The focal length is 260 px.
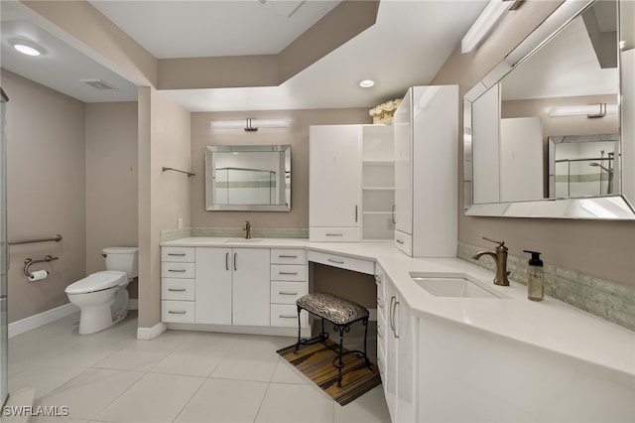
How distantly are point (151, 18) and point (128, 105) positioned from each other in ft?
5.36

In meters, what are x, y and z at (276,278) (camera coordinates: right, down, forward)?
(-0.40, 0.65, 2.52)

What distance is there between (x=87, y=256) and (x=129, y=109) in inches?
75.8

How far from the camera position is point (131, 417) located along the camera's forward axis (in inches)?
61.1

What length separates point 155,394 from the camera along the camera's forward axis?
174 cm

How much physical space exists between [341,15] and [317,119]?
4.16 feet

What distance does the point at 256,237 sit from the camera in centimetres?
311

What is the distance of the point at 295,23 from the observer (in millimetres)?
2062

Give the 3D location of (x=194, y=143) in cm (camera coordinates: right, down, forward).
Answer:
(-152, -84, 320)

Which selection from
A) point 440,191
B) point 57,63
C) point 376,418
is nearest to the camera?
point 376,418

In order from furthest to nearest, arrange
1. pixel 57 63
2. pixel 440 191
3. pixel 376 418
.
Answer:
1. pixel 57 63
2. pixel 440 191
3. pixel 376 418

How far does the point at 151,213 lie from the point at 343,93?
7.39ft

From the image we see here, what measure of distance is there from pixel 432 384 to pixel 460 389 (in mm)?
96

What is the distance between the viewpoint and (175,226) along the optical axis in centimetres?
286

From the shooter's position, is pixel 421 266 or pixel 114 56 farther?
pixel 114 56

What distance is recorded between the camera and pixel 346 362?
2.11 m

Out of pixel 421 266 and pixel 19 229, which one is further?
pixel 19 229

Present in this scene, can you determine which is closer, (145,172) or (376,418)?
(376,418)

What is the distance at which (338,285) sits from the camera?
3010mm

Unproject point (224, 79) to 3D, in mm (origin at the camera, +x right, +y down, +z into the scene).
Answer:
(-909, -1288, 2523)

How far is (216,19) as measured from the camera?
2.02 m

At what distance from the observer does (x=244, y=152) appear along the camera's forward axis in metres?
3.09

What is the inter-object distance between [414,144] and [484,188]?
0.60 metres
